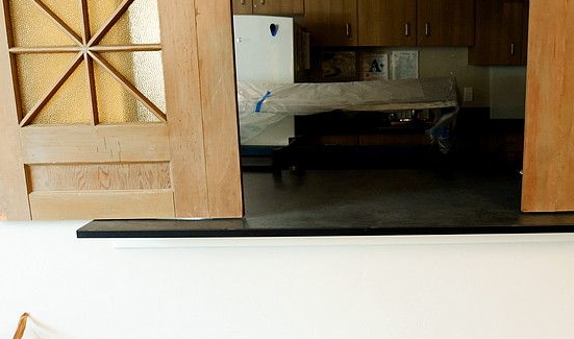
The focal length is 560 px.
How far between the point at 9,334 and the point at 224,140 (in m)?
1.09

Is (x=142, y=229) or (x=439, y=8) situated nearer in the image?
(x=142, y=229)

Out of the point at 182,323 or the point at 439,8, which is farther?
the point at 439,8

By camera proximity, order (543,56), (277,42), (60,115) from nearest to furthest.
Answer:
(543,56) < (60,115) < (277,42)

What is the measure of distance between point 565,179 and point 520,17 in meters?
2.97

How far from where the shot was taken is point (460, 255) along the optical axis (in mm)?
1908

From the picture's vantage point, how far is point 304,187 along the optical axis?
7.81 feet

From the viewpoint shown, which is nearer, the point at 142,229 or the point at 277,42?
the point at 142,229

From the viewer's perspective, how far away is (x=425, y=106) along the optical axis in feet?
9.40

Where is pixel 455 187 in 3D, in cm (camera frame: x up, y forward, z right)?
(-7, 223, 70)

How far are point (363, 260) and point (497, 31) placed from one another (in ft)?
10.2

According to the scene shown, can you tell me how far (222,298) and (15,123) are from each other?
2.88 feet

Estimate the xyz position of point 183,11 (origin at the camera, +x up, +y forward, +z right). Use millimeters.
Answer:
(484, 1850, -303)

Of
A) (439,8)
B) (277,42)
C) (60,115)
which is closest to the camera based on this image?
(60,115)

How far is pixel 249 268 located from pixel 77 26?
3.14ft

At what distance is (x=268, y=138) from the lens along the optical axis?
2760mm

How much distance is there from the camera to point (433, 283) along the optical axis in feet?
6.38

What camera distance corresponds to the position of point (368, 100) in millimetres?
2858

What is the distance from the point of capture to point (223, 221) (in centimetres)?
193

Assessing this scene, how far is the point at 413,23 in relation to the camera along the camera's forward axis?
4436 millimetres

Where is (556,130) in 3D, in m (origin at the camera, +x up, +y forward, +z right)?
(0.13, 1.73, 0.88)

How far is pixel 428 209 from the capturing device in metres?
1.95

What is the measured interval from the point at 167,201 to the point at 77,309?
564 mm
